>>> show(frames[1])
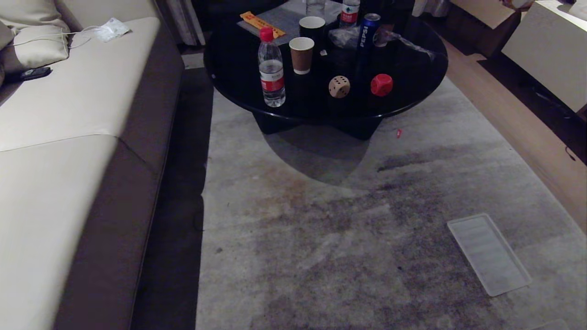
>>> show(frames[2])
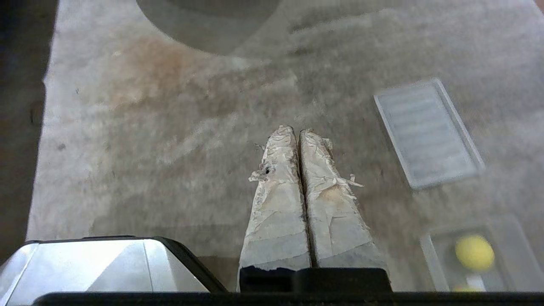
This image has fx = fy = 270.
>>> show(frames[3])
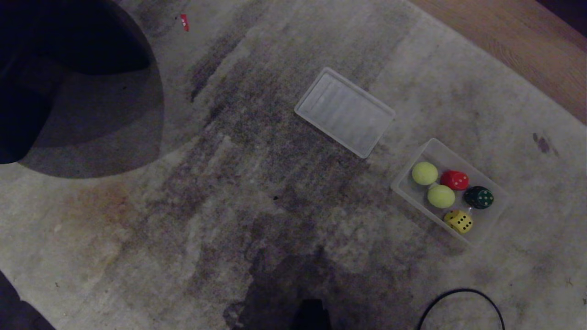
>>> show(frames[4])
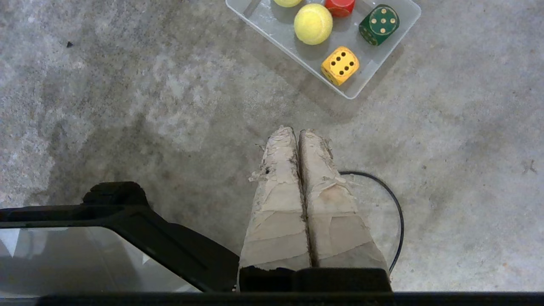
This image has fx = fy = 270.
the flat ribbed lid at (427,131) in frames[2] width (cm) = 19.0
